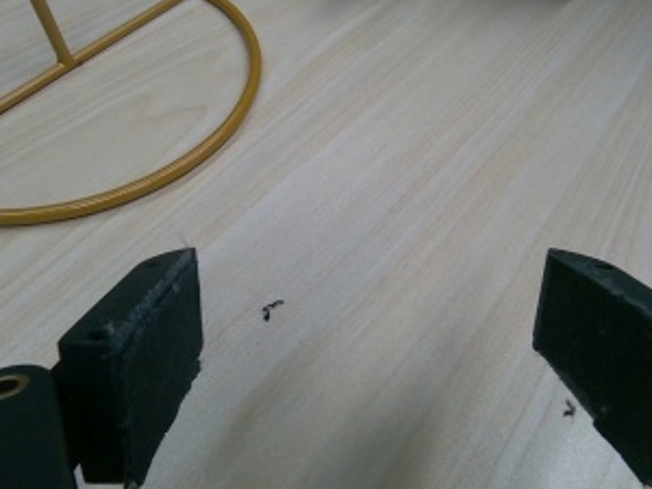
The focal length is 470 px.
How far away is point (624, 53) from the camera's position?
0.740 ft

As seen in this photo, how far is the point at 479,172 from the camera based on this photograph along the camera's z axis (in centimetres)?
17.7

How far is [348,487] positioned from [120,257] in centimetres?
9.6

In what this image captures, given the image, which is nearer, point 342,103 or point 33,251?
point 33,251

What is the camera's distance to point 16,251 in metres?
0.148

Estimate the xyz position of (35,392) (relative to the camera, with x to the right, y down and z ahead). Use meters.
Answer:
(-0.038, 0.019, 0.061)

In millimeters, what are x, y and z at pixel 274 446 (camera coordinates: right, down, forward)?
(-13, 52, 121)

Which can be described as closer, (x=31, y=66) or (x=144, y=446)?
(x=144, y=446)

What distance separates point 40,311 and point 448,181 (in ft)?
0.462

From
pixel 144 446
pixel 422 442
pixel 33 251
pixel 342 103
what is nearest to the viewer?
pixel 144 446

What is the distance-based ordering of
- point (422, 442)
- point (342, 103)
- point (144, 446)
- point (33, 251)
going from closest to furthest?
1. point (144, 446)
2. point (422, 442)
3. point (33, 251)
4. point (342, 103)

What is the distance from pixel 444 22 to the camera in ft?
0.758

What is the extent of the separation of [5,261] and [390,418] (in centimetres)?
12.5

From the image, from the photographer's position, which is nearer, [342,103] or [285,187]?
[285,187]

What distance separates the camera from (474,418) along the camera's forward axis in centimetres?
12.8

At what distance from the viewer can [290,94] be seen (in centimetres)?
19.6

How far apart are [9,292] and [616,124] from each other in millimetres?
233

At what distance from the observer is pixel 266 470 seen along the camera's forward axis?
0.118 meters

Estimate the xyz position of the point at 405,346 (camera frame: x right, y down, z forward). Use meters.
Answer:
(0.023, 0.030, 0.138)

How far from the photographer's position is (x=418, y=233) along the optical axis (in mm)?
160

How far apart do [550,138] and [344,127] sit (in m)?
0.084

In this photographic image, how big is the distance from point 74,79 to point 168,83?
0.038 meters

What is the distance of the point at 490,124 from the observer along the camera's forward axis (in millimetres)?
192
